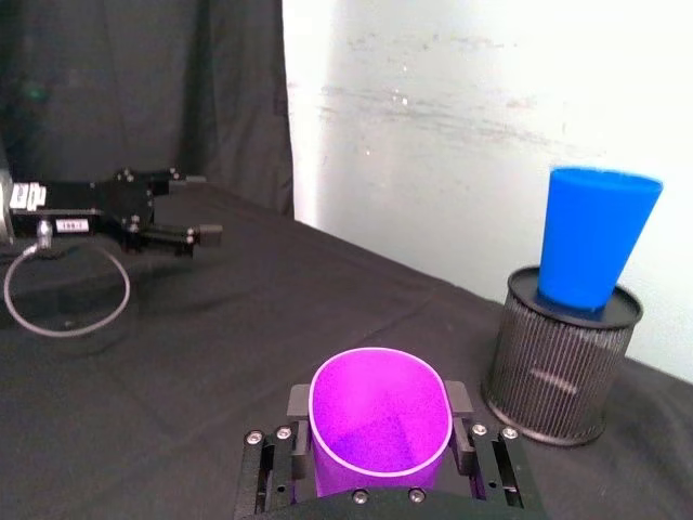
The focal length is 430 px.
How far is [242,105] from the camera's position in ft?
2.935

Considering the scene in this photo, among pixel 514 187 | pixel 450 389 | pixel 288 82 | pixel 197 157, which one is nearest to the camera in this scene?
pixel 450 389

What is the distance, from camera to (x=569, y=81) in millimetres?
621

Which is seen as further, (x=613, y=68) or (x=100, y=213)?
(x=613, y=68)

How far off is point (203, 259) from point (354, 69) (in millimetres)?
562

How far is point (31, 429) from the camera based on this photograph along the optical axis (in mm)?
273

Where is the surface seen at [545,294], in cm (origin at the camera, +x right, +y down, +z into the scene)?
(13.4, 2.2, 28.5)

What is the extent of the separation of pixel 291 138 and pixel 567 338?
0.931 metres

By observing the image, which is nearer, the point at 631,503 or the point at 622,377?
the point at 631,503

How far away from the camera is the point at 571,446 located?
28.7cm

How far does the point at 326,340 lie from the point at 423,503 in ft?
0.977

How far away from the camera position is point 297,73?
3.281 ft

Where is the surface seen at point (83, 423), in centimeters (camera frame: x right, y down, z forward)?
(-17.4, 10.8, 28.1)

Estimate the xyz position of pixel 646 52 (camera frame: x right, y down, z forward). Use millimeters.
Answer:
(393, -272, 551)

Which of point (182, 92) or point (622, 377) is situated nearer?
point (622, 377)

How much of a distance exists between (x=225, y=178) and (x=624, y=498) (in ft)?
2.836

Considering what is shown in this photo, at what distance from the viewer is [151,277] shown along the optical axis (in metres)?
0.482

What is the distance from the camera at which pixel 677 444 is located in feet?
0.965

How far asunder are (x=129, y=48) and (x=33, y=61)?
142 millimetres

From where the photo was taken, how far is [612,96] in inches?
23.21

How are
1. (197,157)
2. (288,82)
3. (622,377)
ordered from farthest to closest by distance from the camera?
(288,82) > (197,157) > (622,377)

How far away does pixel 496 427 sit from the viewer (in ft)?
0.998

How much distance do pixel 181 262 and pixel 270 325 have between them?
18.5cm
